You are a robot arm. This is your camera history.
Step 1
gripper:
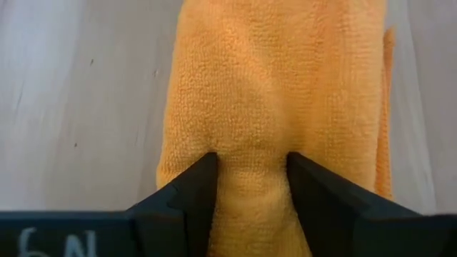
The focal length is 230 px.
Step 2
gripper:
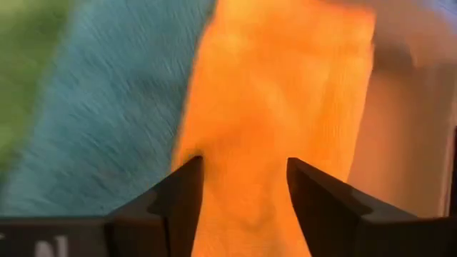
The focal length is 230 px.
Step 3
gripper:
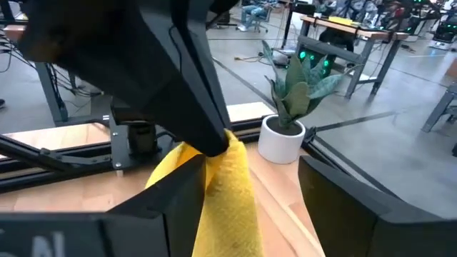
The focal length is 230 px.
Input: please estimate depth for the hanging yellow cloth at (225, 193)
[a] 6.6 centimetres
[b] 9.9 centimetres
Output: b
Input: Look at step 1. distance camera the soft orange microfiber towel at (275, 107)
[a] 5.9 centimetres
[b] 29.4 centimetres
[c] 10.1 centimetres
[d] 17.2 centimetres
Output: c
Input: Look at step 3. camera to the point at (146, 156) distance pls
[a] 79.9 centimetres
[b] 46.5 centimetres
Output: b
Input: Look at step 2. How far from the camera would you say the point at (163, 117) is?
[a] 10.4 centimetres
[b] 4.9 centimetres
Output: a
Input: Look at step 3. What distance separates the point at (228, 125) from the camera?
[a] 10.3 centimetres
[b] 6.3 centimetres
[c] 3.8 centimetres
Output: a
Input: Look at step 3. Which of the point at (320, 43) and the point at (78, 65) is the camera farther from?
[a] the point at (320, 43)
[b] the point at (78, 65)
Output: a
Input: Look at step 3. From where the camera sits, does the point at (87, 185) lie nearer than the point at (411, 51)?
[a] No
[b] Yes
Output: b
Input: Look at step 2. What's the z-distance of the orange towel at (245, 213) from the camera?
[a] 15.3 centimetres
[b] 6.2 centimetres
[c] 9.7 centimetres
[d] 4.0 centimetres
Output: c
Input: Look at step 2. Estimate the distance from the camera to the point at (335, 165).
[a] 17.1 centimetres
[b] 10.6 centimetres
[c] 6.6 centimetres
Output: b
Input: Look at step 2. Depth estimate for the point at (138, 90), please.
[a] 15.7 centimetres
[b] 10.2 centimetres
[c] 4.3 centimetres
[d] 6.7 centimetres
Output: b
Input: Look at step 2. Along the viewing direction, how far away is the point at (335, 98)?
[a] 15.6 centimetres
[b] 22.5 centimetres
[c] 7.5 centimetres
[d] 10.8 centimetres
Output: d
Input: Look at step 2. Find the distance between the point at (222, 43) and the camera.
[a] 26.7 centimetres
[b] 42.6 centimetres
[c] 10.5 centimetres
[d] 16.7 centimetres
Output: c
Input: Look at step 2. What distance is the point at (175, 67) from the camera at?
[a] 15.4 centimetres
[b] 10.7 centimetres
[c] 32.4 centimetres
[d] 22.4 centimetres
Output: b
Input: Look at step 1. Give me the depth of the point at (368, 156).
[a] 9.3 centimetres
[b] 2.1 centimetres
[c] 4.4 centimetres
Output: a
